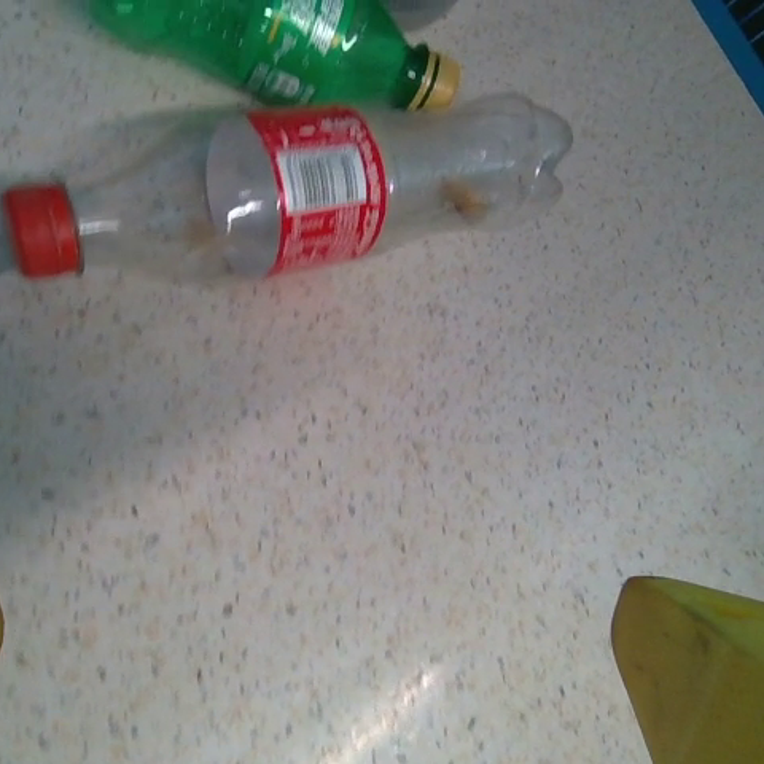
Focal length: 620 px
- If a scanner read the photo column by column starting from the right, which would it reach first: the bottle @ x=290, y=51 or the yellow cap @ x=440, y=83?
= the yellow cap
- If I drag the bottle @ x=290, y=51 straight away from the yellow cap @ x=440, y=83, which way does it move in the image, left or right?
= left
